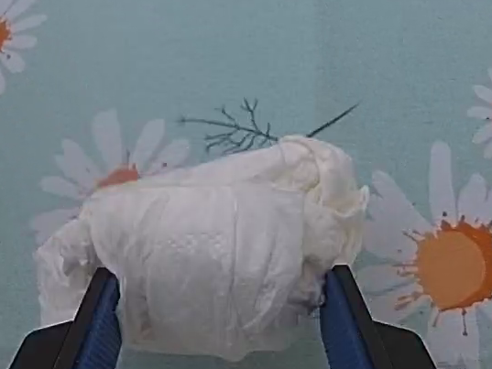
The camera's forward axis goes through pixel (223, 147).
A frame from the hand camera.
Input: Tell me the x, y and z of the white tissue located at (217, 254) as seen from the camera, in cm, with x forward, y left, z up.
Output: 11.1, -0.1, -2.2
